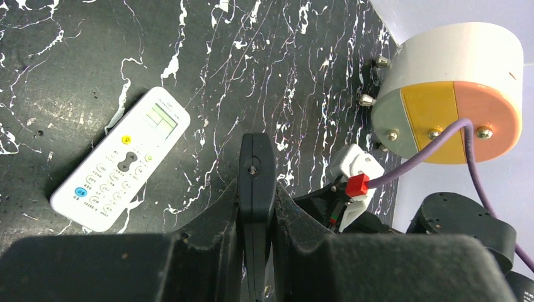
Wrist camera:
1. Verify: width of the white remote control > 81 mm? Reply YES or NO.
NO
2. Please tell me the depth of the white remote control as seen from the camera. Measure in millimetres.
211
3. Work out how long the white remote control is. Measure in millimetres.
129
